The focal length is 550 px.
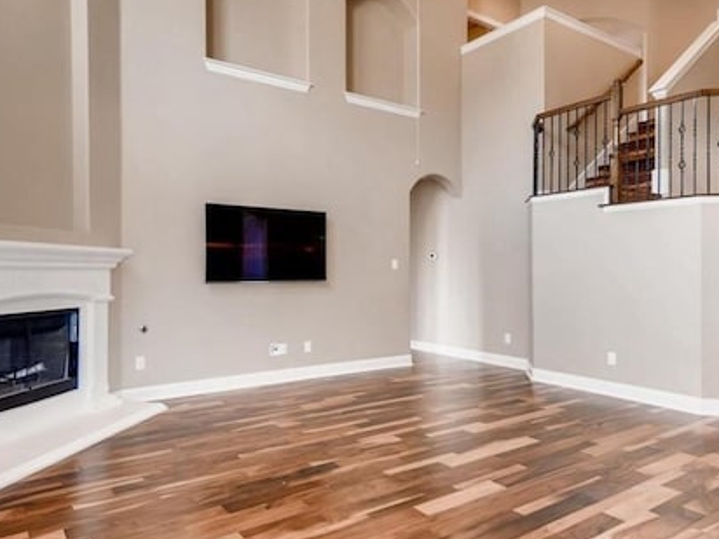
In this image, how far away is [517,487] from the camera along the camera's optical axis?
3020 millimetres

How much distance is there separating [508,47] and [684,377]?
14.3 ft

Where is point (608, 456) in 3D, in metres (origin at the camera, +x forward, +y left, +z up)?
(3.53, -1.60, -1.20)

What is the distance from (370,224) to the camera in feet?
21.5

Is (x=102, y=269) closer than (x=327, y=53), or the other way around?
(x=102, y=269)

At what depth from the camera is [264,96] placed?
578cm

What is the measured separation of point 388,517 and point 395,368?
393cm

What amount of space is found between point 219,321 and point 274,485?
264cm

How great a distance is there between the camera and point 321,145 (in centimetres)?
618

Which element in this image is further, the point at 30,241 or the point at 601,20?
the point at 601,20

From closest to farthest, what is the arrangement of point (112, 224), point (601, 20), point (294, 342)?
point (112, 224)
point (294, 342)
point (601, 20)

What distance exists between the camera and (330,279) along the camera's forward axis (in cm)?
623

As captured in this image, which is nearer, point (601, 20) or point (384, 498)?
point (384, 498)

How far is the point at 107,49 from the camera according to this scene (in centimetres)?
476

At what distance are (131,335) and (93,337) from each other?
1.44 ft

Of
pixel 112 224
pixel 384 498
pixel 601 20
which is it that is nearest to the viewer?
pixel 384 498

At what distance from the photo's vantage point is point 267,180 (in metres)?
5.79

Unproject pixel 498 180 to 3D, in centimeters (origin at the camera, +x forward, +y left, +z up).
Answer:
(695, -176, 113)

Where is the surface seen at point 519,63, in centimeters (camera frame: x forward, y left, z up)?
(667, -194, 251)

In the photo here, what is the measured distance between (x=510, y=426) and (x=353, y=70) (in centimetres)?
465

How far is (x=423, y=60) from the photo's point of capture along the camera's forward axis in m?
7.05

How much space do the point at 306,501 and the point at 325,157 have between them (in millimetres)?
4146

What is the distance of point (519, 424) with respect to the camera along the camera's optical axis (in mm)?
4233
